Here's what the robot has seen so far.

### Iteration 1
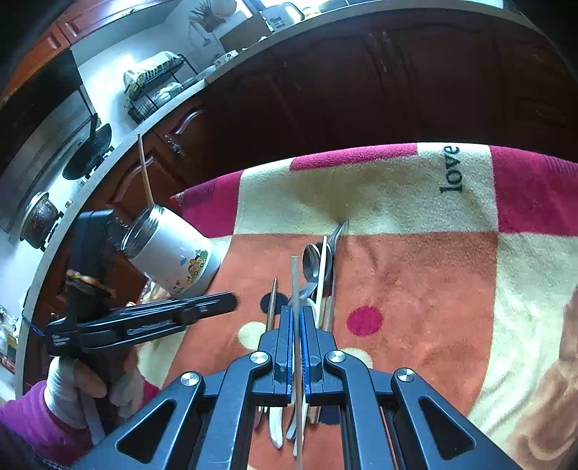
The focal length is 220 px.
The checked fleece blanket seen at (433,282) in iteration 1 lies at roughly 165mm from the camera.
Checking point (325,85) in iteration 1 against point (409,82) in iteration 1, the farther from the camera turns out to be point (325,85) in iteration 1.

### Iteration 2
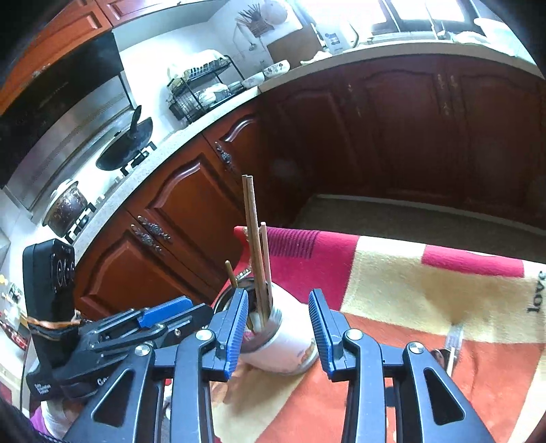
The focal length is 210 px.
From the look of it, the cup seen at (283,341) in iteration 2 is 193mm from the camera.

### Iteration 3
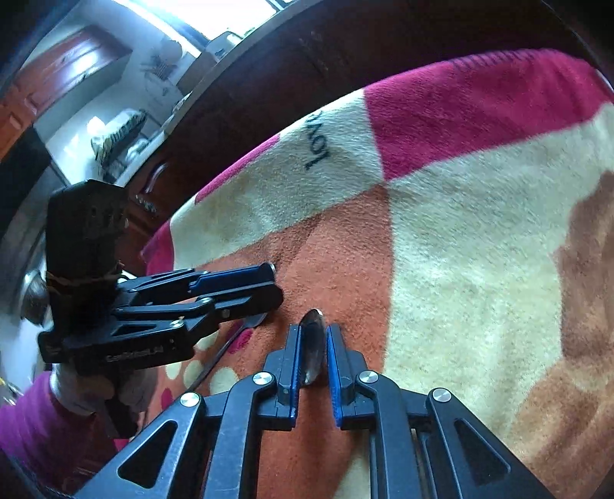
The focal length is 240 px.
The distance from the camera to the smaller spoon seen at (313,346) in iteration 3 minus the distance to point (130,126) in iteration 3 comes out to -841mm.
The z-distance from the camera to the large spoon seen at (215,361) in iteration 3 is 176mm.
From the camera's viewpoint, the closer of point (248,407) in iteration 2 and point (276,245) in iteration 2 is point (248,407) in iteration 2.
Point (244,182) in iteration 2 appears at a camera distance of 190mm.
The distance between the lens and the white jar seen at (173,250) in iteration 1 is 256mm.
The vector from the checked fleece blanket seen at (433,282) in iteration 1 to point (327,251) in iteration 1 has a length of 105mm.
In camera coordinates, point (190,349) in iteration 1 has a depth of 257mm.
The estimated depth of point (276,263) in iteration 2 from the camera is 366mm.
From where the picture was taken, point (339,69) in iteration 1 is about 587mm away.
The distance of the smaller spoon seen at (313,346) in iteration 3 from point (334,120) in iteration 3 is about 163mm.
